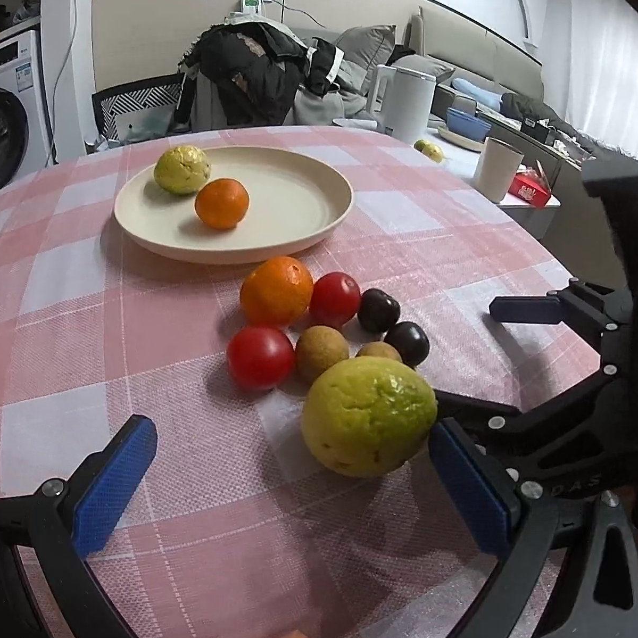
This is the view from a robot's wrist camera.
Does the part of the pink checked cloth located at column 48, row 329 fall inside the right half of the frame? no
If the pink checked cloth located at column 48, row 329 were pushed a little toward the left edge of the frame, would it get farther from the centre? yes
